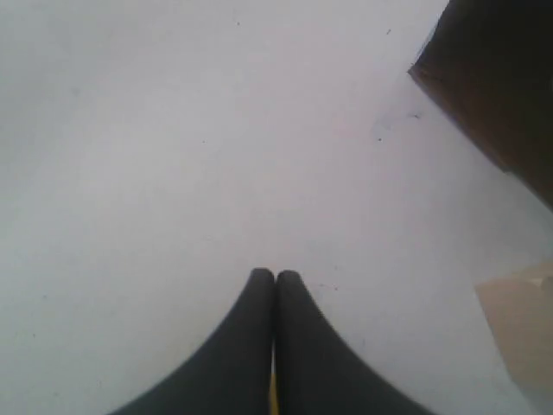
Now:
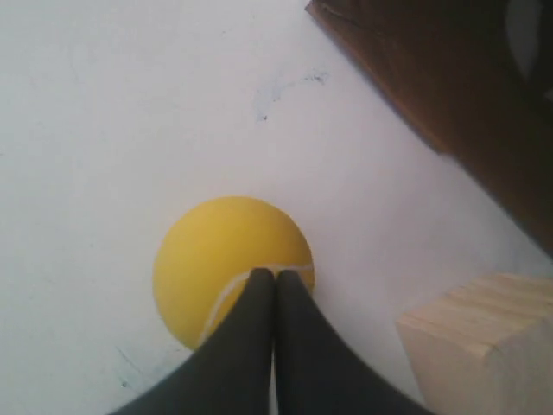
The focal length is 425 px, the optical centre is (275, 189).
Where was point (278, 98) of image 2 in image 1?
[389, 128]
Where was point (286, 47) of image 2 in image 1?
[394, 96]
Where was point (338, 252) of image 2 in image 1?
[430, 234]
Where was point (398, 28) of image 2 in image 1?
[473, 86]
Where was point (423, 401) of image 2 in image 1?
[497, 352]
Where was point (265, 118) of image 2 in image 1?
[380, 140]
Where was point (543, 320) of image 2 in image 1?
out of view
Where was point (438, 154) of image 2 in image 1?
[504, 173]
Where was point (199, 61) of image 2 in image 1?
[338, 102]
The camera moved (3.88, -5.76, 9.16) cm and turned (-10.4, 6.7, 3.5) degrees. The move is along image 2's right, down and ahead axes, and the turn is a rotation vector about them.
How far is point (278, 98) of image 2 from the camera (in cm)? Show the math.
In image 1: (389, 128)
Lens distortion: small
Without the rotation = (389, 128) rotated by (10.4, -6.7, -3.5) degrees = (335, 43)
Shift in x = 335 − 278 = 57 px
Pixels from centre = 335 − 275 = 60 px
Depth = (focal length × move right − pixels from centre × move ahead) / shift = (425 × 3.88 − 60 × 9.16) / 57 = (1649 − 549.6) / 57 = 1099.4 / 57 = 19.3 cm
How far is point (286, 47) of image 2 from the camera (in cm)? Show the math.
In image 1: (394, 96)
Lens distortion: small
Without the rotation = (394, 96) rotated by (10.4, -6.7, -3.5) degrees = (339, 8)
Shift in x = 339 − 286 = 53 px
Pixels from centre = 339 − 275 = 64 px
Depth = (focal length × move right − pixels from centre × move ahead) / shift = (425 × 3.88 − 64 × 9.16) / 53 = (1649 − 586.24) / 53 = 1062.76 / 53 = 20.1 cm
